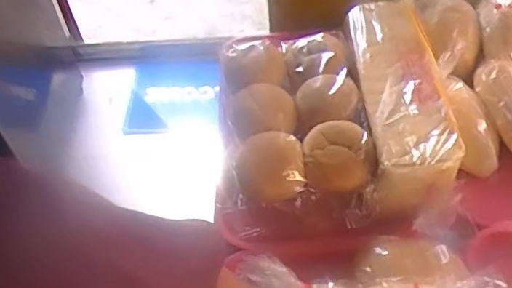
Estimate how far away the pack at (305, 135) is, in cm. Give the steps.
Edges: (294, 32), (294, 238)
True span: about 27.5 cm
Span in pixels = 238 - 32 = 206 px
Focal length: about 540 px
Depth = focal length * true span / span in pixels = 540 * 27.5 / 206 = 72.1 cm
